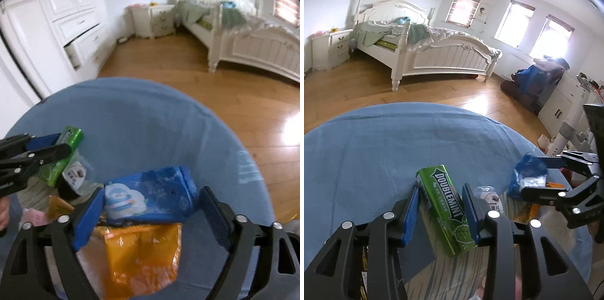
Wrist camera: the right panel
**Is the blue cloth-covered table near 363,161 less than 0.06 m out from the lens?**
No

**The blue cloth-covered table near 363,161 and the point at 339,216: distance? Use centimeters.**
approx 5.9 cm

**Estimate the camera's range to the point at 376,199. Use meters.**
0.104 m or so.

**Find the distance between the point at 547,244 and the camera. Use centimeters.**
The depth is 4.7 cm.

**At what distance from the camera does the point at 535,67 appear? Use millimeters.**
Around 1933 mm.

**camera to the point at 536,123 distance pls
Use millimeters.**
The camera is 2079 mm from the point at 536,123.

